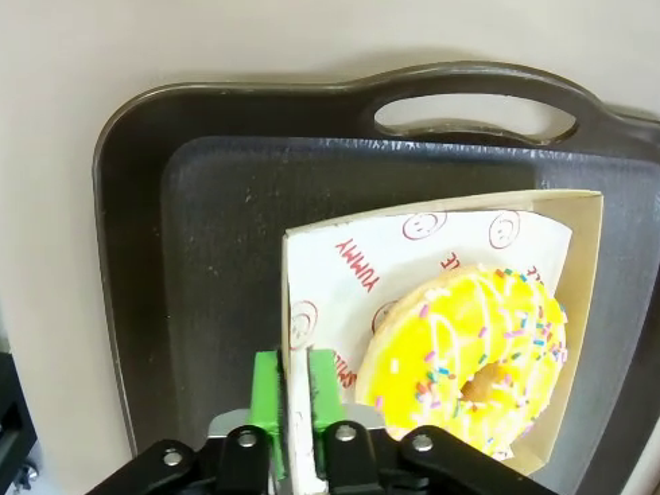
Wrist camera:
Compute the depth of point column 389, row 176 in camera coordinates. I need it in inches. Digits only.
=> 7.7
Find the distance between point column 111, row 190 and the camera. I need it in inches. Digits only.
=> 6.4
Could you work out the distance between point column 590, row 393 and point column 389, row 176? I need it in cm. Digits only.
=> 17.8
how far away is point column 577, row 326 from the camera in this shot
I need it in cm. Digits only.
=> 19.9
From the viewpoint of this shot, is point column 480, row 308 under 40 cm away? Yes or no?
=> Yes
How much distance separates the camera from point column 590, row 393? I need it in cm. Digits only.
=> 24.7
